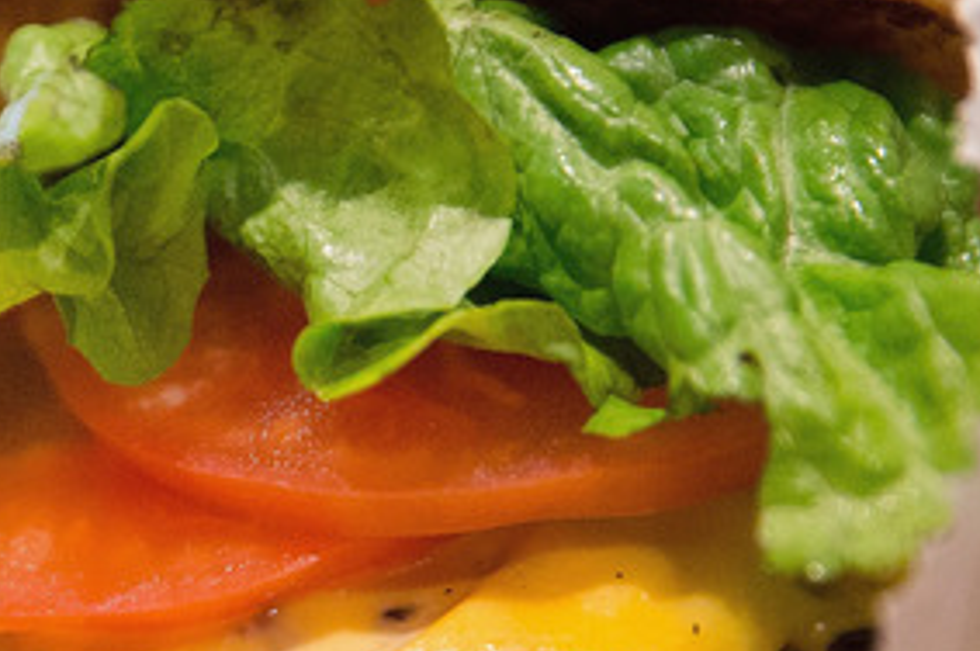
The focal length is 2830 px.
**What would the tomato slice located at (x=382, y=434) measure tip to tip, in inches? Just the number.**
2.4

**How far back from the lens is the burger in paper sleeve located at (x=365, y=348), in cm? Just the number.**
24.1

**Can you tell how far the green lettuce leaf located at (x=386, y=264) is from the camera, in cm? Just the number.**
24.2

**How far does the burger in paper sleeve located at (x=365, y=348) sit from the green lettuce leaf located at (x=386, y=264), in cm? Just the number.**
0.7

